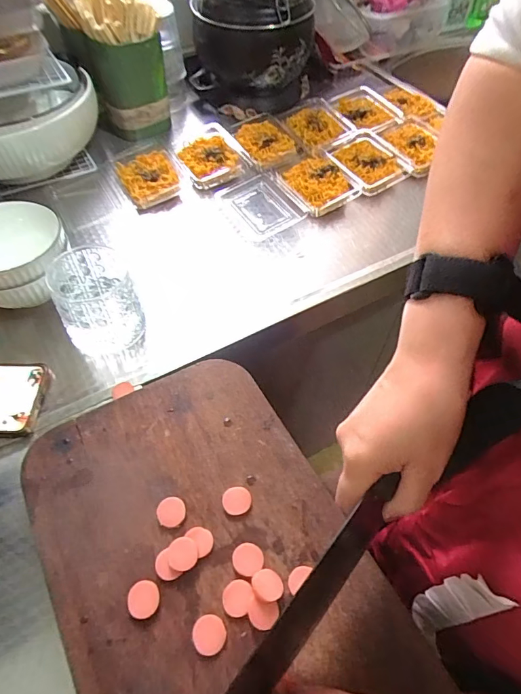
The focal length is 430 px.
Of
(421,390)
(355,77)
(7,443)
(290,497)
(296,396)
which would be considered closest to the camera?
(421,390)

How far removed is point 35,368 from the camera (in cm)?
43.9

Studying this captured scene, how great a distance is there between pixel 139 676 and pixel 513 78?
16.82 inches

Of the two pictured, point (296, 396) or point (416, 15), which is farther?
point (296, 396)

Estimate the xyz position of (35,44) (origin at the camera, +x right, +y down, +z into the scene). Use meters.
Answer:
(-0.297, -0.399, 0.573)

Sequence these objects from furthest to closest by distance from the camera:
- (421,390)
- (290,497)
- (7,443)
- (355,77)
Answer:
(355,77)
(7,443)
(290,497)
(421,390)

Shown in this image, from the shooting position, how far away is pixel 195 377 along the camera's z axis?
16.61 inches

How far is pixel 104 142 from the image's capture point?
72.9 cm

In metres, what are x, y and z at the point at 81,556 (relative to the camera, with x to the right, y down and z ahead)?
(-0.135, 0.158, 0.328)

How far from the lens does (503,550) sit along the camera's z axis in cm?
27.8

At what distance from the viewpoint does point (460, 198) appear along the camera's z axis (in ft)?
0.853

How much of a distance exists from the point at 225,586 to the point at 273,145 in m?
0.592

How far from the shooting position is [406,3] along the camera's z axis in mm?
811

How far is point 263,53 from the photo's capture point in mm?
709

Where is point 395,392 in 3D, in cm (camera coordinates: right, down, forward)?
(8.0, 2.7, 25.9)

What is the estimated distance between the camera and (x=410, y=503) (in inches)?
10.26

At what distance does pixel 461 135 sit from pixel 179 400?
302mm

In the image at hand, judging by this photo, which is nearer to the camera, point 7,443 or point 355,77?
point 7,443

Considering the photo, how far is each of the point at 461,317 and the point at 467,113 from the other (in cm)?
12.1

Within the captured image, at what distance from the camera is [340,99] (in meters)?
0.746

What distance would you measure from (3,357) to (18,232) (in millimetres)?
145

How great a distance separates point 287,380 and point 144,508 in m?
0.782
